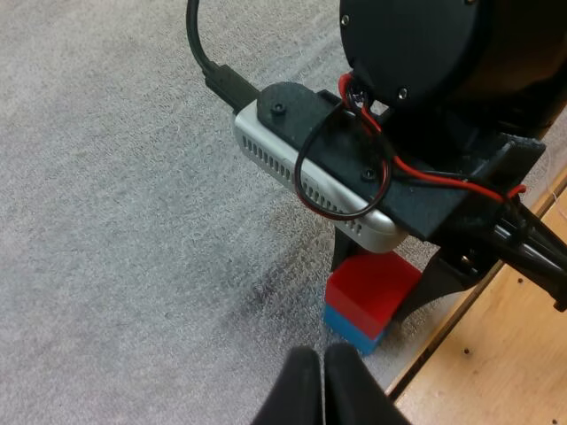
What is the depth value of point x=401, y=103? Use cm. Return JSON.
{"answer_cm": 18.5}
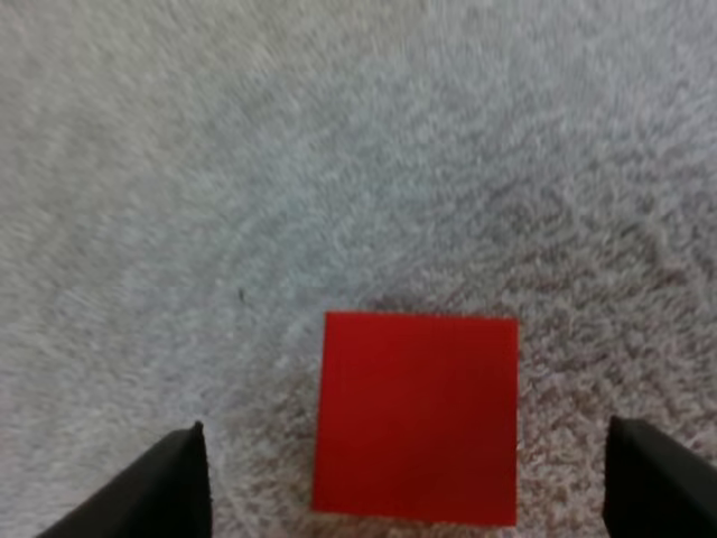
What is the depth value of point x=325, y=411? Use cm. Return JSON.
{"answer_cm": 13.5}
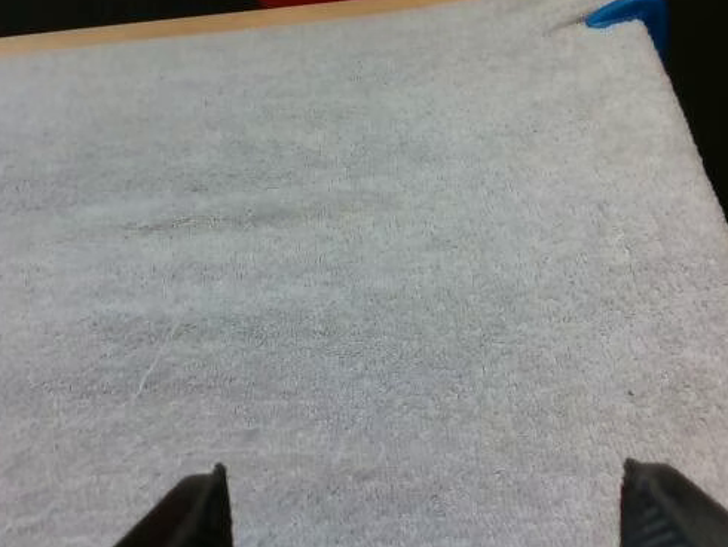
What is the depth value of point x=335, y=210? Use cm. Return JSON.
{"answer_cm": 51.5}
